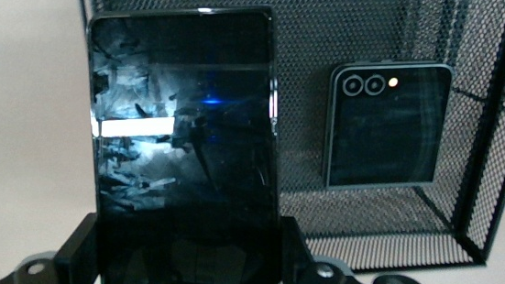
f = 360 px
How much jaw opening does the small black phone at x=389, y=125 require? No need to be exact. Spell it out. Seven centimetres
What is the depth value of the long black phone at x=183, y=155? No need to be exact. Spell it out. Fourteen centimetres
Distance, the small black phone at x=389, y=125 to the long black phone at x=183, y=155? No need to be exact. Spell it out. Fifteen centimetres
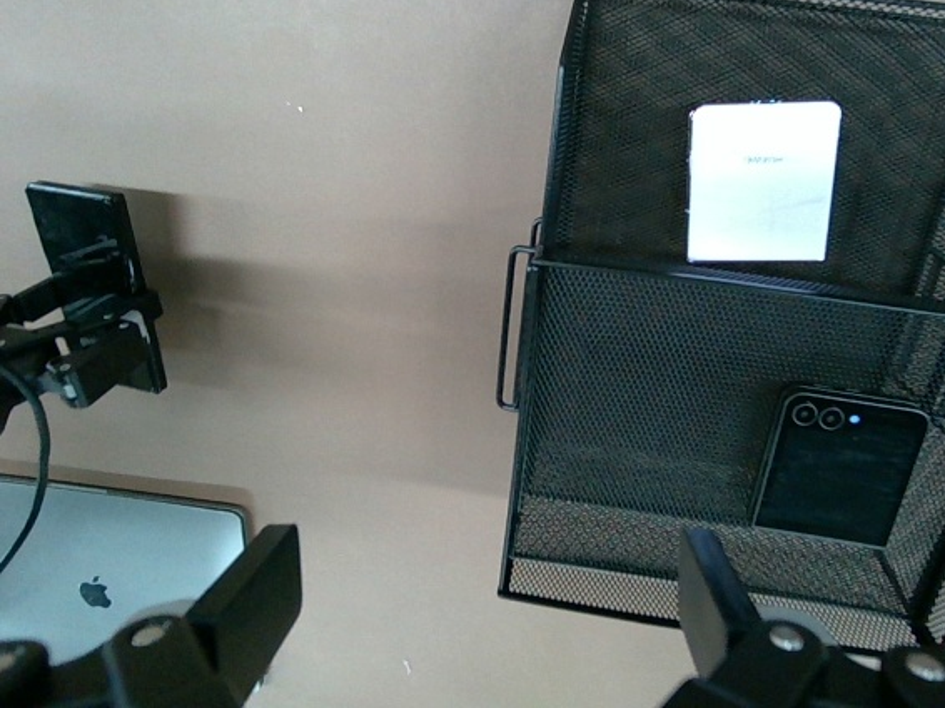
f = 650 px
How much jaw opening does the squarish black phone require? No need to be exact. Spell it out. Seven centimetres
What is the depth value of the squarish black phone? No need to be exact. Spell it out. Thirty-three centimetres
